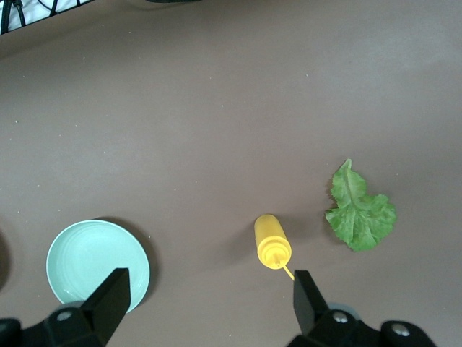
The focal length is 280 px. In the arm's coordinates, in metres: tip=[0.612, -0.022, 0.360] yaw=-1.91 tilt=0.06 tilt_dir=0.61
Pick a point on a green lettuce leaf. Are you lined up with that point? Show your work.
Green lettuce leaf: at (363, 218)
Where the gripper would land: (234, 191)
Gap right in the picture ≈ 0.237 m
Gap up in the picture ≈ -0.052 m
Picture right, in the arm's axes = (cos(yaw), sin(yaw)) = (cos(-1.91), sin(-1.91)) = (-0.333, -0.943)
Picture up, in the arm's axes = (-sin(yaw), cos(yaw)) = (0.943, -0.333)
Move = gap right × picture right + gap up × picture up = 0.237 × (-0.333, -0.943) + (-0.052) × (0.943, -0.333) = (-0.128, -0.206) m
New position = tip + move = (0.612, -0.022) + (-0.128, -0.206) = (0.484, -0.228) m
Distance to move = √((-0.128)² + (-0.206)²) = 0.243 m
Lined up (within 0.02 m)? 0.243 ≥ 0.02, so no
